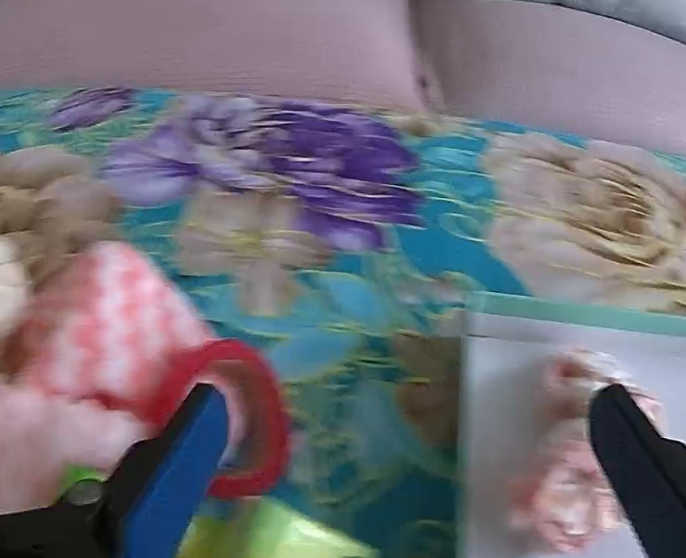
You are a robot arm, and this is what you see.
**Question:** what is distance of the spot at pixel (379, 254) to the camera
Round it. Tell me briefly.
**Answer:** That's 0.26 m.

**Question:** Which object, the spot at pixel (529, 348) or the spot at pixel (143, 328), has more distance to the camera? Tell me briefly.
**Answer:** The spot at pixel (529, 348) is further.

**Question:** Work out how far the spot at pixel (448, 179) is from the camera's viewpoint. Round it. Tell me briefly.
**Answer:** 0.31 m from the camera.

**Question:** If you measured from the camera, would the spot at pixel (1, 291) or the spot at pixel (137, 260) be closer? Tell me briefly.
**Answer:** Closer: the spot at pixel (1, 291)

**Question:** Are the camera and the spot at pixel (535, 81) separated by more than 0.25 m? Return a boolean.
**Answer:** true

